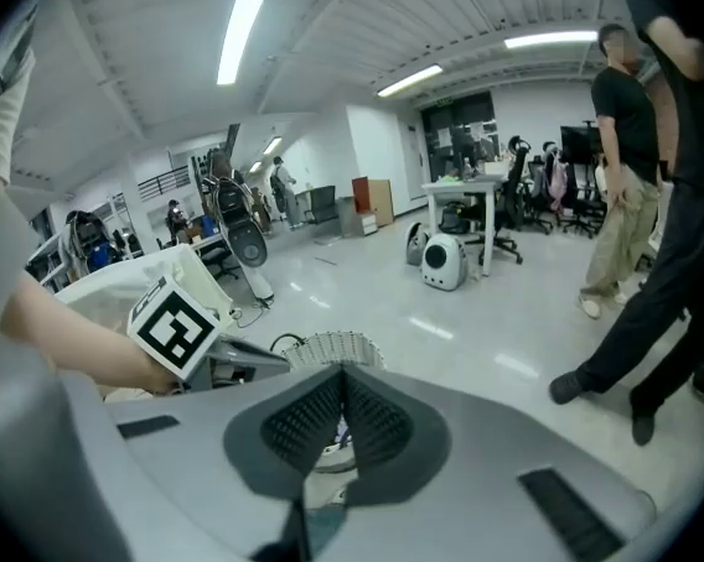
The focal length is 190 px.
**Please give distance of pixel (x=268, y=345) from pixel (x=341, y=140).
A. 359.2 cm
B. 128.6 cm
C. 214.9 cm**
A

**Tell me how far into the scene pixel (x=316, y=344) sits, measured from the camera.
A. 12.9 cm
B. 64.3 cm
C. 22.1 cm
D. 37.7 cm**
B

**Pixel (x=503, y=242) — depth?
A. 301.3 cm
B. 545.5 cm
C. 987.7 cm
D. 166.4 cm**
D

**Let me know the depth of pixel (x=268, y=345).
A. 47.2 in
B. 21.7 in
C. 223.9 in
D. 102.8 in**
A

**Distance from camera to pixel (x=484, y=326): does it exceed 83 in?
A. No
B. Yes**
A

